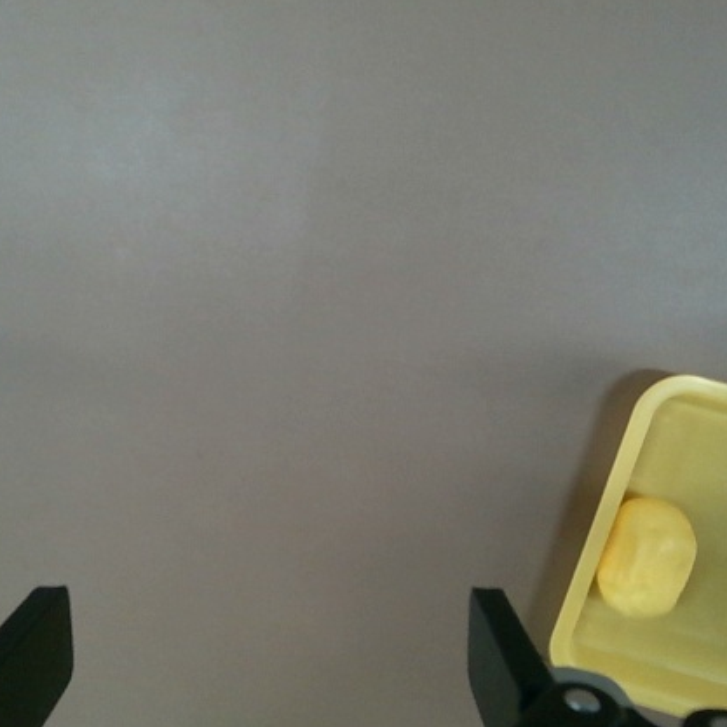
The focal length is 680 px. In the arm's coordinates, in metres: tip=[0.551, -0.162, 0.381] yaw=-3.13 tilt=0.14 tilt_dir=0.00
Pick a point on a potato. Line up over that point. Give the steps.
Potato: at (647, 560)
Where the gripper would land: (366, 413)
Error right in the image ≈ 0.207 m
Error up in the image ≈ -0.105 m
Image right, in the arm's axes = (cos(yaw), sin(yaw)) = (cos(-3.13), sin(-3.13)) = (-1.000, -0.012)
Image up, in the arm's axes = (-sin(yaw), cos(yaw)) = (0.012, -1.000)
Move = error right × image right + error up × image up = 0.207 × (-1.000, -0.012) + (-0.105) × (0.012, -1.000) = (-0.208, 0.103) m
Goal = tip + move = (0.551, -0.162) + (-0.208, 0.103) = (0.343, -0.059) m
Distance to move = √((-0.208)² + 0.103²) = 0.232 m
Already lined up (within 0.02 m)? 0.232 ≥ 0.02, so no
